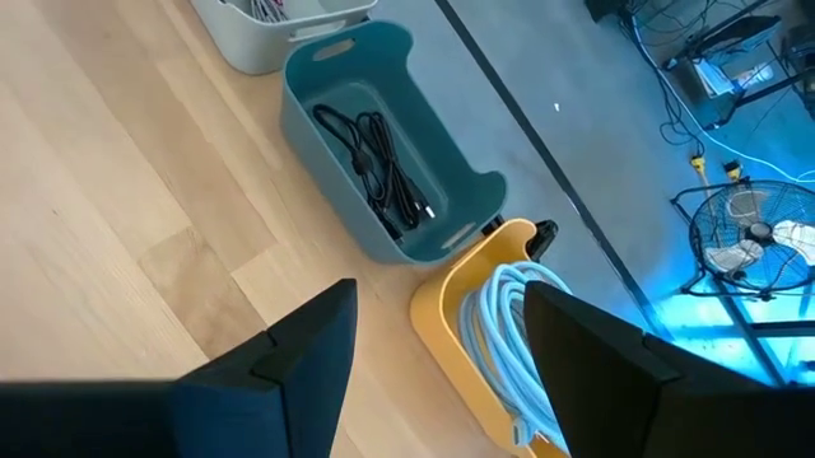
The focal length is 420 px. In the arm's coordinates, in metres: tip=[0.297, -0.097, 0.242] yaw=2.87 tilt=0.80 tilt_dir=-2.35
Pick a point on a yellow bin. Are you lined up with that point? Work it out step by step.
Yellow bin: at (478, 332)
Going straight down, the gripper lands at: (272, 340)
Offset right in the image ≈ 0.144 m
Offset up in the image ≈ 0.007 m
Image right, in the arm's axes = (cos(yaw), sin(yaw)) = (cos(2.87), sin(2.87)) = (-0.963, 0.268)
Image up, in the arm's axes = (-sin(yaw), cos(yaw)) = (-0.268, -0.963)
Move = offset right * image right + offset up * image up = 0.144 * (-0.963, 0.268) + 0.007 * (-0.268, -0.963) = (-0.141, 0.032) m
Goal = tip + move = (0.297, -0.097) + (-0.141, 0.032) = (0.156, -0.065) m
Distance to move = sqrt((-0.141)^2 + 0.032^2) = 0.145 m
Lined up (within 0.02 m)? 0.145 >= 0.02, so no
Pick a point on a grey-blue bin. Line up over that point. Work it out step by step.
Grey-blue bin: at (381, 140)
Going straight down, the gripper lands at: (272, 340)
Offset right in the image ≈ 0.082 m
Offset up in the image ≈ 0.194 m
Image right, in the arm's axes = (cos(yaw), sin(yaw)) = (cos(2.87), sin(2.87)) = (-0.963, 0.268)
Image up, in the arm's axes = (-sin(yaw), cos(yaw)) = (-0.268, -0.963)
Move = offset right * image right + offset up * image up = 0.082 * (-0.963, 0.268) + 0.194 * (-0.268, -0.963) = (-0.131, -0.165) m
Goal = tip + move = (0.297, -0.097) + (-0.131, -0.165) = (0.166, -0.262) m
Distance to move = sqrt((-0.131)^2 + (-0.165)^2) = 0.211 m
Already lined up (within 0.02 m)? 0.211 >= 0.02, so no
